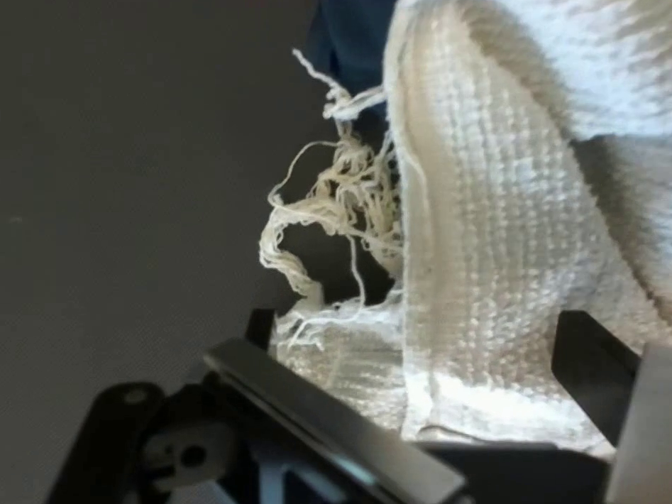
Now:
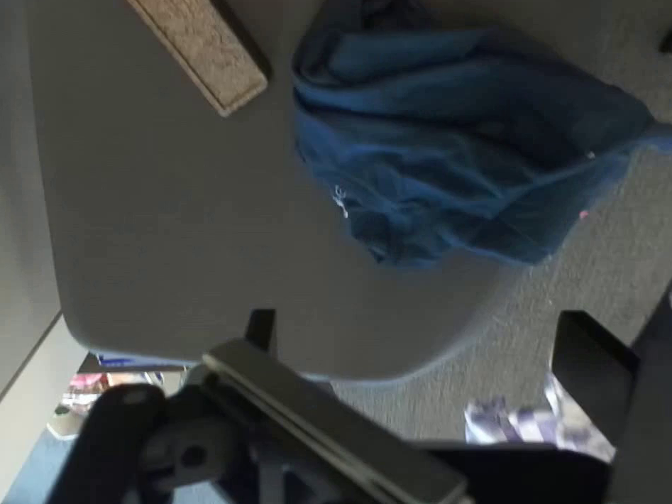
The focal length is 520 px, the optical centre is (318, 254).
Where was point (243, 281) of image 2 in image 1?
[159, 371]
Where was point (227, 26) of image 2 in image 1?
out of view
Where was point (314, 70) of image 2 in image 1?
out of view
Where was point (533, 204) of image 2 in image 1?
out of view
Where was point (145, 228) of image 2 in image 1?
out of view
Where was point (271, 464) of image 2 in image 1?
on the gripper
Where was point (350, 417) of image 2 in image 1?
on the gripper
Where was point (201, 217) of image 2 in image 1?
[81, 212]
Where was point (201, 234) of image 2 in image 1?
[77, 253]
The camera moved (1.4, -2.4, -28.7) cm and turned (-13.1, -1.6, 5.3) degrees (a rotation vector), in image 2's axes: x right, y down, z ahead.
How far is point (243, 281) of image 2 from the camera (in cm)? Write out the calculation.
In image 1: (159, 371)
Lens distortion: small
Corrected for the turn = (159, 371) rotated by (13.1, 1.6, -5.3) degrees = (185, 263)
Shift in x = 185 - 243 = -58 px
Pixels from centre = 185 - 318 = -133 px
Depth = (focal length · move right - pixels from centre · move ahead) / shift = (520 · 1.4 - (-133) · (-28.7)) / (-58) = (728 - 3817.1) / (-58) = -3089.1 / (-58) = 53.3 cm
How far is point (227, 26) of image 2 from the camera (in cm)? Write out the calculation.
In image 1: out of view, so can't triangulate
Depth by eye ≈ 37.2 cm
